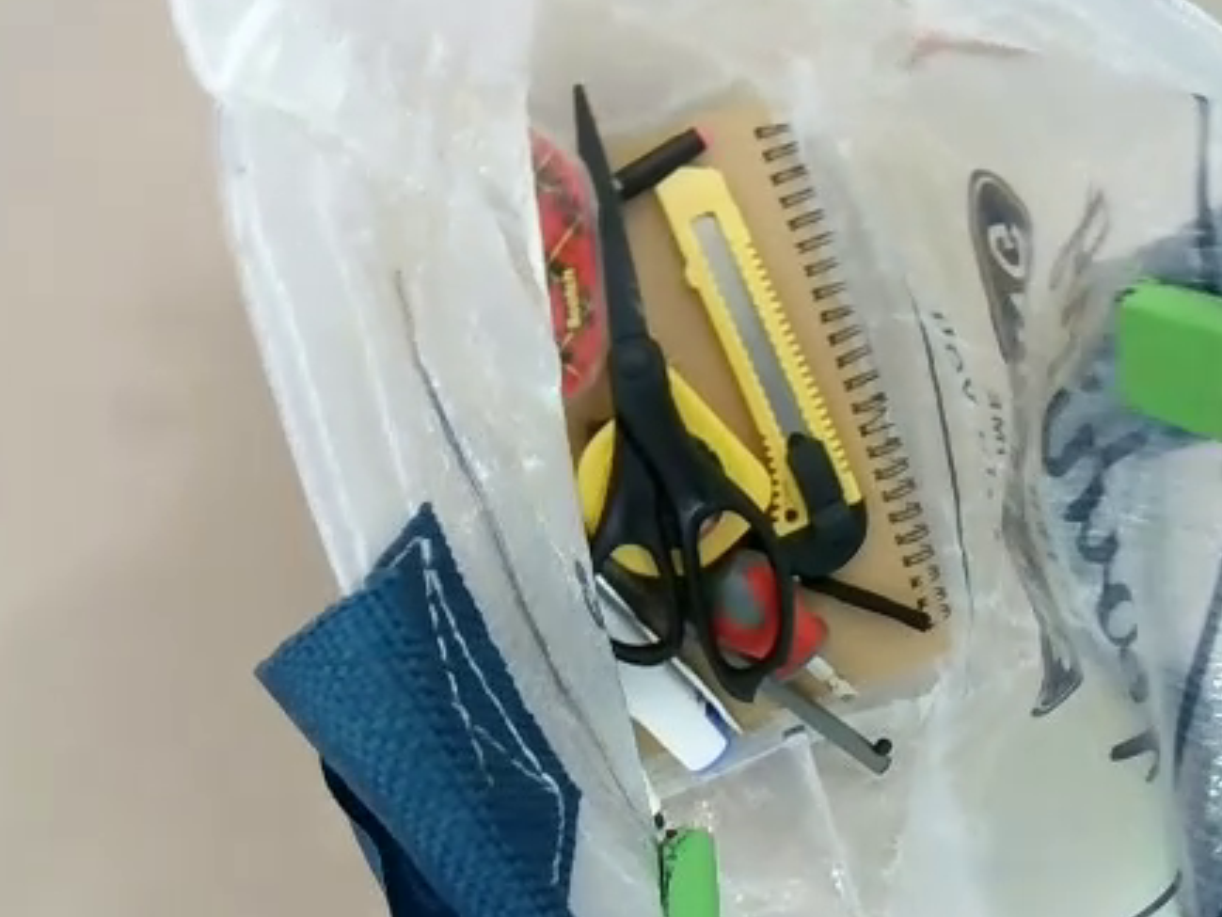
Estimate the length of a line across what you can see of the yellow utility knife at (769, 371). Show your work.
True span ≈ 14.5 cm
Opposite edges: (696, 166), (839, 567)
Span in pixels = √((839 - 696)² + (567 - 166)²) = 426 px
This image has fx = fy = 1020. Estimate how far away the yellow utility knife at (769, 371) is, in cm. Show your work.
Depth = focal length × true span / span in pixels = 1020 × 14.5 / 426 = 34.7 cm
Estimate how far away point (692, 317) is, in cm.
32.4
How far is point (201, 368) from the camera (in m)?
0.323
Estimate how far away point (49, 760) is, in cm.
33.6
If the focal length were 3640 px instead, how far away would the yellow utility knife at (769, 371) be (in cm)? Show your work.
Depth = focal length × true span / span in pixels = 3640 × 14.5 / 426 = 123.9 cm
